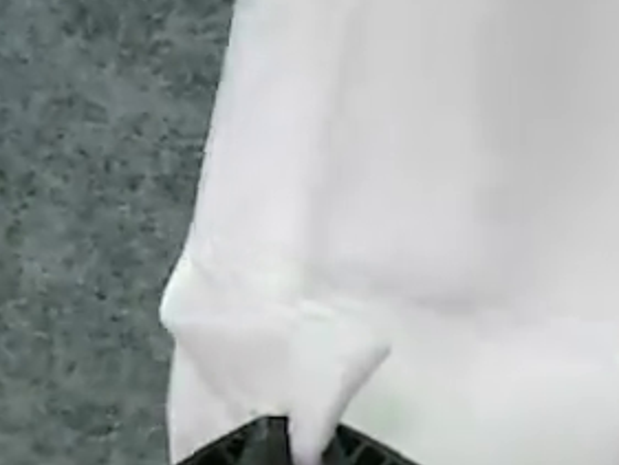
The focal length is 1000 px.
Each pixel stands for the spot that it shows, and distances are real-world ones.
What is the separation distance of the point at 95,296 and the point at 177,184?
0.022m

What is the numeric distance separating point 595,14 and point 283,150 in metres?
0.051

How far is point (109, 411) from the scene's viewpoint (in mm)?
162

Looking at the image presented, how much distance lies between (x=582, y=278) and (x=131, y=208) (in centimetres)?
7.1

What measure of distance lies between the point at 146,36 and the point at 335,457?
3.02 inches

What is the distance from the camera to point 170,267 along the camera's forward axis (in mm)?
161

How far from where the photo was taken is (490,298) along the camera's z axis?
5.87 inches

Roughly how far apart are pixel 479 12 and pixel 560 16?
0.039 ft

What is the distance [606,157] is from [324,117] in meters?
0.043

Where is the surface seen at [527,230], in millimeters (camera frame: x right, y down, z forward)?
(33, 0, 149)

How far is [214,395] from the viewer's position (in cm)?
15.2

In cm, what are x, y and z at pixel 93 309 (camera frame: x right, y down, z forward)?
(-3.5, 1.2, 16.2)

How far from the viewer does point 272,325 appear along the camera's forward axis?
5.93 inches

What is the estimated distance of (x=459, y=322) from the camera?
5.88 inches

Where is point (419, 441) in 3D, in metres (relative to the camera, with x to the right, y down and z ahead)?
(0.016, 0.031, 0.146)

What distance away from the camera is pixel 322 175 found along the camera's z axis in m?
0.153

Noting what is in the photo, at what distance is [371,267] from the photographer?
0.151 m

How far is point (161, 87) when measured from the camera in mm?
161
